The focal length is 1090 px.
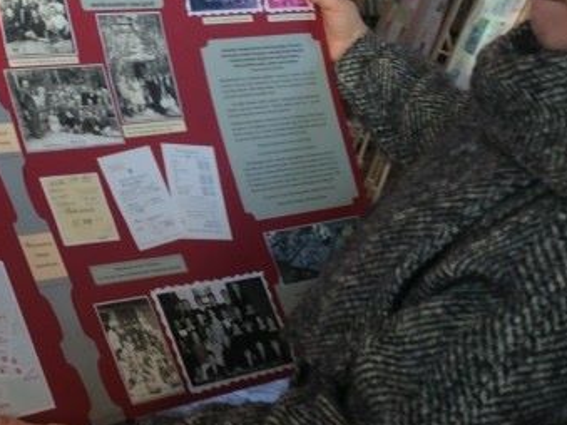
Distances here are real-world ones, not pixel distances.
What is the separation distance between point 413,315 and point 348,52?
0.63m

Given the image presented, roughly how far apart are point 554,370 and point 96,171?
570 mm

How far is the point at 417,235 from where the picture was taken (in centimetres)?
100

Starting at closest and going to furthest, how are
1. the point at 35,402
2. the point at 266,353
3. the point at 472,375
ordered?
the point at 472,375
the point at 35,402
the point at 266,353

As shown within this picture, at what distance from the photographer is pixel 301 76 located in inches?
57.8

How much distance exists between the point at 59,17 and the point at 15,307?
0.34 m

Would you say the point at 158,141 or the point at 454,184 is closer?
the point at 454,184

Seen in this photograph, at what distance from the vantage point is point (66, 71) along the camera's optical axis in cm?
123

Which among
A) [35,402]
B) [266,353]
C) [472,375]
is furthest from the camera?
[266,353]

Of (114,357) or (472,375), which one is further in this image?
(114,357)

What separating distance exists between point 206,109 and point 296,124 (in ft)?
0.48

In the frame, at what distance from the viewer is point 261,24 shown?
1.43 m

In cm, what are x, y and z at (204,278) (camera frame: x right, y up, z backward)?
(-10, -8, -134)

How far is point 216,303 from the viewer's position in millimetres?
1343

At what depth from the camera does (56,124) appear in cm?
122

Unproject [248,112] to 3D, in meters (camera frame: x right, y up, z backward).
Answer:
(-0.05, 0.13, -1.40)

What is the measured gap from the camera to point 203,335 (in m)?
1.32

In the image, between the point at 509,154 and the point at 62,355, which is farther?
the point at 62,355

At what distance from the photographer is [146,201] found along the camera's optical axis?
1.29 m

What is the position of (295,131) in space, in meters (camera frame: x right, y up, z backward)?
(0.01, 0.11, -1.45)

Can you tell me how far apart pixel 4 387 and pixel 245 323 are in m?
0.34

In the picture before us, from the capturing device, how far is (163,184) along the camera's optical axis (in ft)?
4.31

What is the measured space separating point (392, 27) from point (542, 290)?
7.26 ft
